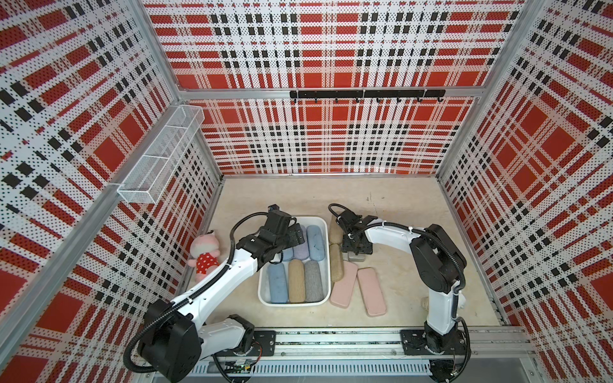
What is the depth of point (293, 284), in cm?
84.3
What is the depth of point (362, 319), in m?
0.81
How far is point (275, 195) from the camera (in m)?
1.16
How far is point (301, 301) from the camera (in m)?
0.80
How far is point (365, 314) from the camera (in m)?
0.81
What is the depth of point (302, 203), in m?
1.13
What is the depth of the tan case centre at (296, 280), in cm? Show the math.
Edges: (296, 258), (296, 303)
Physical size ≈ 15.7 cm
Size in the image = 303 − 258 = 45 px
Focal length ≈ 230 px
Distance = focal length × physical size / size in the image = 230 × 15.7 / 45 = 80.2 cm
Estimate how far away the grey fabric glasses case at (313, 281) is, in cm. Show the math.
Edges: (312, 260), (314, 302)
Physical size ≈ 15.1 cm
Size in the image = √((314 − 312)² + (302 − 260)²) = 42 px
Distance = focal length × physical size / size in the image = 230 × 15.1 / 42 = 82.7 cm
